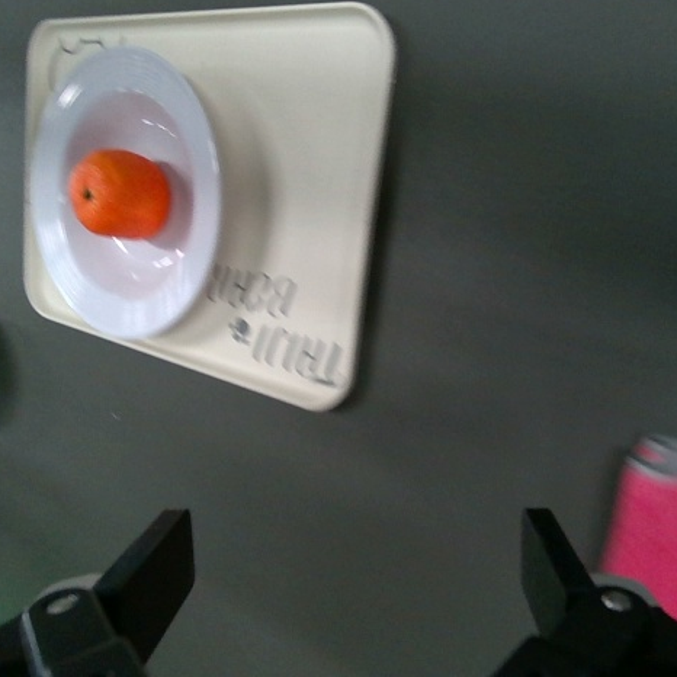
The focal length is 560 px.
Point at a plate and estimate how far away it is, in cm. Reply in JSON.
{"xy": [125, 99], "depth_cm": 46.1}
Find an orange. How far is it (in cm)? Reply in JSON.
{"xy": [119, 189], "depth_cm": 40.5}
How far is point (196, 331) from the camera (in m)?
0.449
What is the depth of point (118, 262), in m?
0.478
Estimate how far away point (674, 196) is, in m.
0.283
